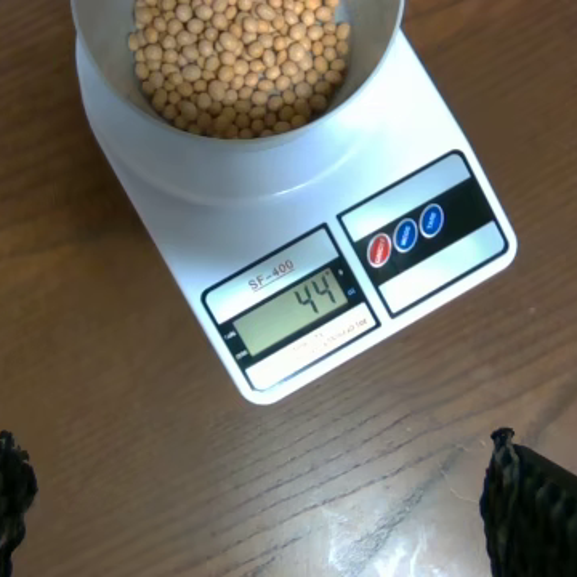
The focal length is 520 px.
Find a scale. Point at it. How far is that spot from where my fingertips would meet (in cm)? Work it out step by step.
Where the fingertips would meet: at (257, 473), depth ≈ 9.5 cm
Scale: at (345, 229), depth ≈ 24.4 cm
Ahead = object depth - fingertip depth = 24.4 - 9.5 = 14.9 cm
Right of the fingertips ≈ 4.0 cm
Down from the fingertips ≈ -6.1 cm
Distance = √(ahead² + right² + down²) = √(14.9² + 4.0² + (-6.1)²) = 16.6 cm
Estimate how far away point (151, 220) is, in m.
0.240
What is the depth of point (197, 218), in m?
0.240
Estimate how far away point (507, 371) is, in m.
0.261
